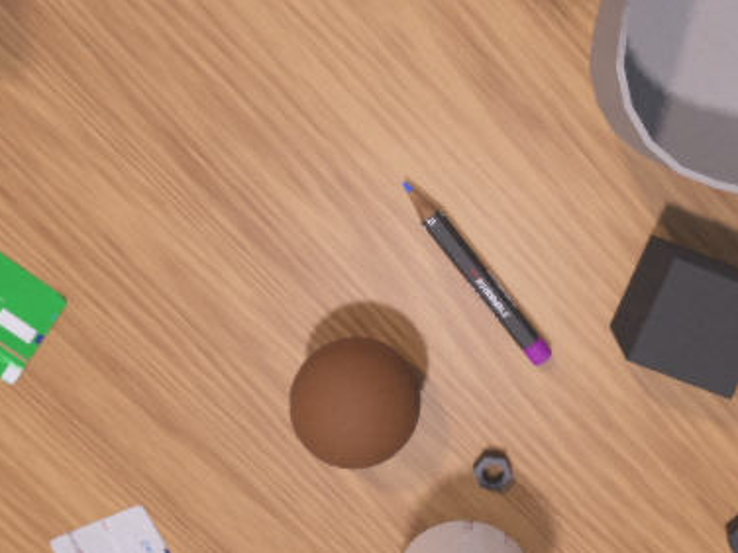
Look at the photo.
Which has the lower depth value, the block at 691,316 or the pencil at 479,279? -> The block
Which has the larger depth value, the ball at 354,402 or the nut at 493,479? -> The nut
How far would I have to move to get from the block at 691,316 to the pencil at 479,279 in a straight line? -> 3.6 in
How distant is the nut at 493,479 from the ball at 354,402? -> 3.8 in
Measure the spot at pixel 505,83 to the spot at pixel 534,104, straight line. -> 0.6 in
distance camera the spot at pixel 505,83 -> 13.0 in
Could you estimate how far the spot at pixel 210,34 is from the camera? -> 13.5 in
How far is it from the spot at pixel 248,193 over to the spot at pixel 403,236? -> 2.8 in
